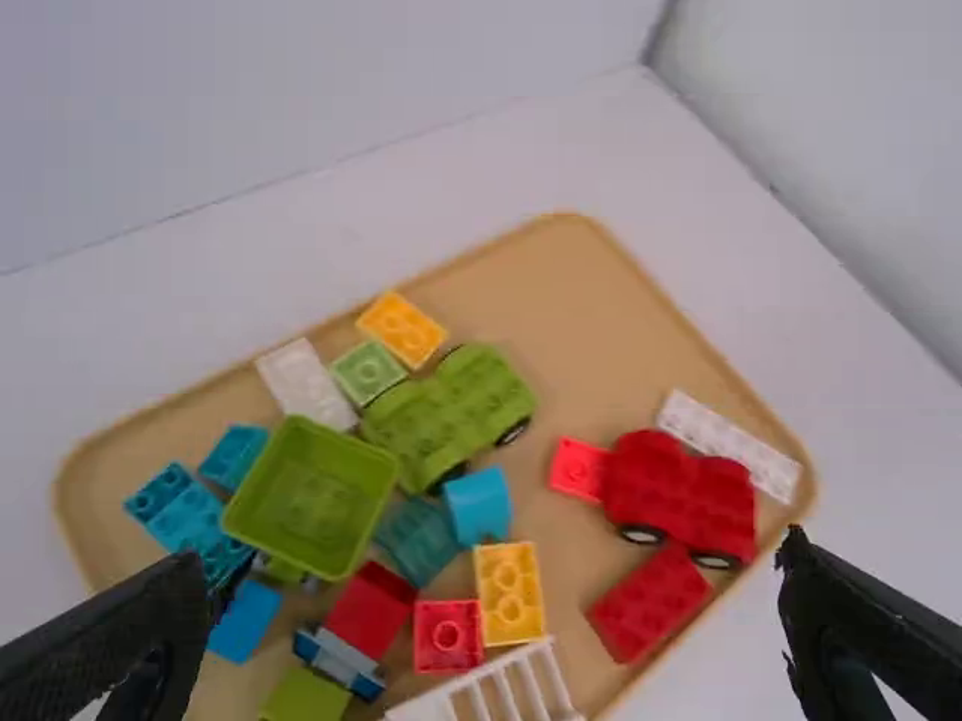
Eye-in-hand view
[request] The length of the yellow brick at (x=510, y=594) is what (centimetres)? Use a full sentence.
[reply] The longest visible dimension of the yellow brick at (x=510, y=594) is 4.8 centimetres.
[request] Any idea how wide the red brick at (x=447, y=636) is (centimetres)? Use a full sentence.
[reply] The true width of the red brick at (x=447, y=636) is 3.3 centimetres.
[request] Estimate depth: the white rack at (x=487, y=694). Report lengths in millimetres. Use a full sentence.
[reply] Measured from the camera, the white rack at (x=487, y=694) is 278 millimetres away.
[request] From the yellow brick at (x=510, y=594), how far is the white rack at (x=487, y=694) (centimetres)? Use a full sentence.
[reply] The distance from the yellow brick at (x=510, y=594) to the white rack at (x=487, y=694) is 4.7 centimetres.
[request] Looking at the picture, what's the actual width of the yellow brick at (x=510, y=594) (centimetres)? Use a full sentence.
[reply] The yellow brick at (x=510, y=594) has a width of 3.3 centimetres.
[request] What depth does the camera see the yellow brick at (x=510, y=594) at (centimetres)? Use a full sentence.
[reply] Along the camera's viewing axis, the yellow brick at (x=510, y=594) is 29.7 centimetres out.
